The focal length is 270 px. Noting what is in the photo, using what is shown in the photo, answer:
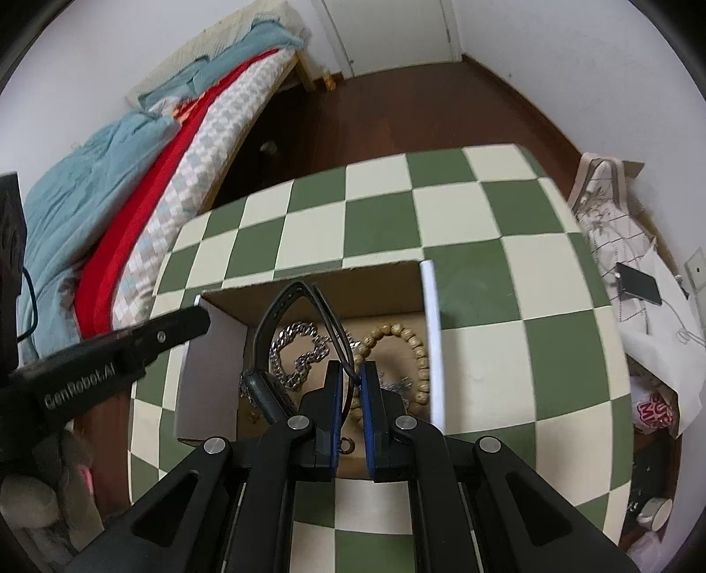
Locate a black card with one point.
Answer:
(635,287)

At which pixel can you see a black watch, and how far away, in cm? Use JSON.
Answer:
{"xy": [265, 387], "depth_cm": 11.1}

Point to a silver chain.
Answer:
[304, 353]

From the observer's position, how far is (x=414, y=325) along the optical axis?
0.673 ft

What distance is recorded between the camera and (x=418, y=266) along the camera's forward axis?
6.15 inches

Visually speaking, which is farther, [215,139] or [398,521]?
[215,139]

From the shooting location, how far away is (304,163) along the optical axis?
3.651 feet

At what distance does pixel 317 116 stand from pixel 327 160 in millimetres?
562

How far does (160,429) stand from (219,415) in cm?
13.4

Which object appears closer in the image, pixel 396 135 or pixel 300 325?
pixel 300 325

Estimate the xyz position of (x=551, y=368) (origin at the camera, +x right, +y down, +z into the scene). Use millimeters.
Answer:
(151, 52, 159)

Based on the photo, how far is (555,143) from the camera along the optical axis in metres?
0.76

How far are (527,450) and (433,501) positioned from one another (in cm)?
15.7

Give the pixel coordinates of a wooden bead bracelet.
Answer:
(414, 348)

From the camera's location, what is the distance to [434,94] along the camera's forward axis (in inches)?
44.70

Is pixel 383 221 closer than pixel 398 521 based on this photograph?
No

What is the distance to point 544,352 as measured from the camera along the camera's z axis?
166 mm

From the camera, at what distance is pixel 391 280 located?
0.17 metres

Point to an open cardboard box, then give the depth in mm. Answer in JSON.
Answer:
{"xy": [375, 287], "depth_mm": 180}

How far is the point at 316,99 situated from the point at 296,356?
1.91 metres

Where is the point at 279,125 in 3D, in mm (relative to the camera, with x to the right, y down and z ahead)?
(-449, -1095, 1418)

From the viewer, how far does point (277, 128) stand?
1403 mm
